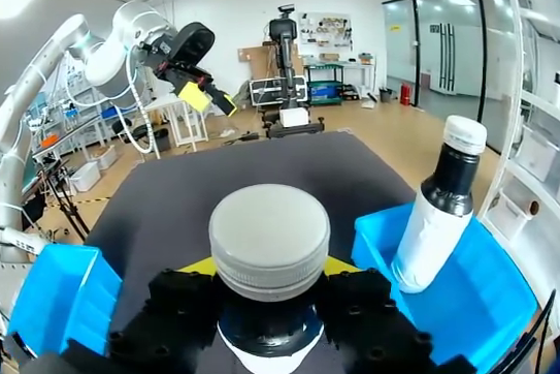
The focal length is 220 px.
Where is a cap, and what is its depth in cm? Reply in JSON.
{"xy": [269, 268], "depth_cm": 6.3}
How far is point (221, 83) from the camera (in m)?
3.76
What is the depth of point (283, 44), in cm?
202.7
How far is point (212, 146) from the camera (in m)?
2.60
